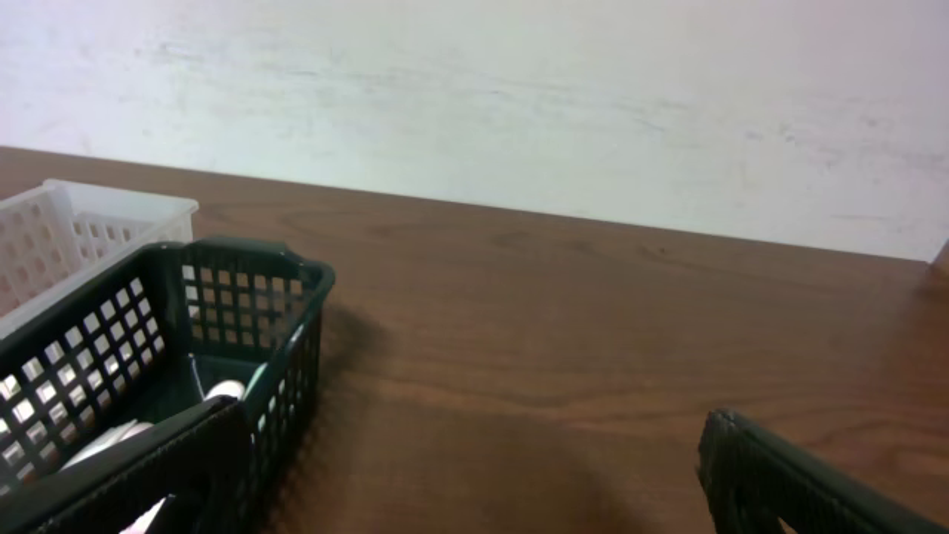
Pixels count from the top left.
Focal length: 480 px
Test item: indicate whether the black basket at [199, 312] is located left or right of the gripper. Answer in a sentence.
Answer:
That's left.
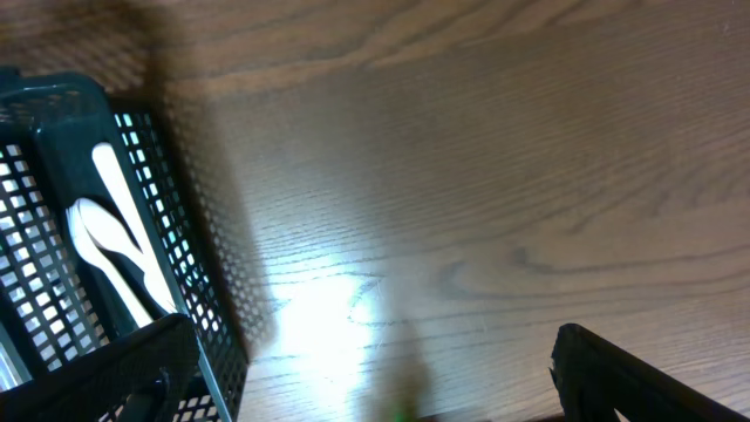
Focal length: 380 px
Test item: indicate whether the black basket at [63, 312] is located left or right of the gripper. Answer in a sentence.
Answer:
That's left.
